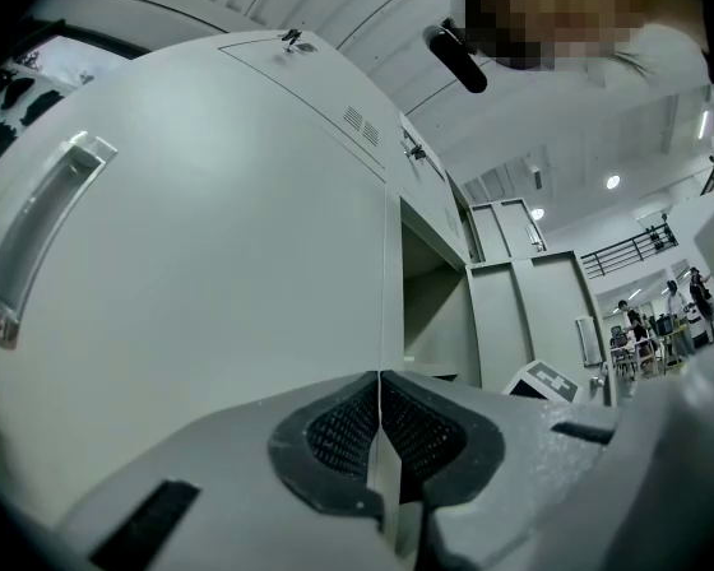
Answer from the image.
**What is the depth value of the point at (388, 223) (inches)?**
Roughly 8.1 inches.

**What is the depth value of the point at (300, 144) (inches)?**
Roughly 5.8 inches.

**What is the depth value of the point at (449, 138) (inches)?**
Roughly 51.5 inches.

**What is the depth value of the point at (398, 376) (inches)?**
Roughly 3.8 inches.

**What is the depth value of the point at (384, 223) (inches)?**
Roughly 7.9 inches.

